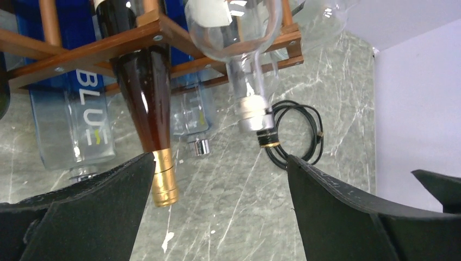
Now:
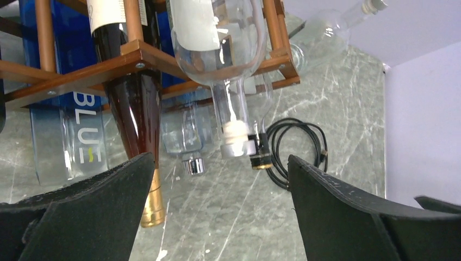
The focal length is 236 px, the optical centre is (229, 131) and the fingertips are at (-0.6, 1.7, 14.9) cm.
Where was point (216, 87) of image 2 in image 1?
[232, 62]
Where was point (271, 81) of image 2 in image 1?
[276, 60]
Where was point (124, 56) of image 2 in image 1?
[141, 27]
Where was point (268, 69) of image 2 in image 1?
[277, 46]
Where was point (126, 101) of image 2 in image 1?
[136, 80]
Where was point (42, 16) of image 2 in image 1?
out of view
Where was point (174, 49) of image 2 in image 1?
[188, 24]
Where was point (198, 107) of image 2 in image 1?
[203, 88]
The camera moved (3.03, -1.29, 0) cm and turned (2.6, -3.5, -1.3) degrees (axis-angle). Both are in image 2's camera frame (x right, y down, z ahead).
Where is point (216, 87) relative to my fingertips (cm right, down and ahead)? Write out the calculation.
Match in image 1: (232, 62)
Lens distortion: small
Corrected for the turn = (232, 62) rotated by (-2.6, 3.5, 1.3) degrees = (248, 74)
Shift in x = 248 − 216 = 32 px
Pixels from centre = 248 − 229 = 19 px
Depth = (focal length × move right − pixels from centre × move ahead) ÷ shift = (236 × 3.03 − 19 × 0) ÷ 32 = (715.08 − 0) ÷ 32 = 715.08 ÷ 32 = 22.3 cm
Right of the camera = (x − centre x) × depth ÷ focal length = (216 − 229) × 22.3 ÷ 236 = -1.2 cm
Down from the camera = (y − centre y) × depth ÷ focal length = (87 − 131) × 22.3 ÷ 236 = -4.2 cm
Offset = (right, down, depth) − fingertips = (-1.2, -4.2, 22.3) − (-0.6, 1.7, 14.9) = (-0.6, -5.9, 7.4) cm
If I closed now, would that point be between the fingertips? no
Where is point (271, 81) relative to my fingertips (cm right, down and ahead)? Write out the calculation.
Match in image 1: (276, 60)
Lens distortion: small
Corrected for the turn = (276, 60) rotated by (-2.6, 3.5, 1.3) degrees = (292, 72)
Shift in x = 292 − 271 = 21 px
Pixels from centre = 292 − 229 = 63 px
Depth = (focal length × move right − pixels from centre × move ahead) ÷ shift = (236 × 3.03 − 63 × 0) ÷ 21 = (715.08 − 0) ÷ 21 = 715.08 ÷ 21 = 34.1 cm
Right of the camera = (x − centre x) × depth ÷ focal length = (271 − 229) × 34.1 ÷ 236 = 6.1 cm
Down from the camera = (y − centre y) × depth ÷ focal length = (81 − 131) × 34.1 ÷ 236 = -7.2 cm
Offset = (right, down, depth) − fingertips = (6.1, -7.2, 34.1) − (-0.6, 1.7, 14.9) = (6.7, -8.9, 19.2) cm
If I closed now, would that point be between the fingertips? no
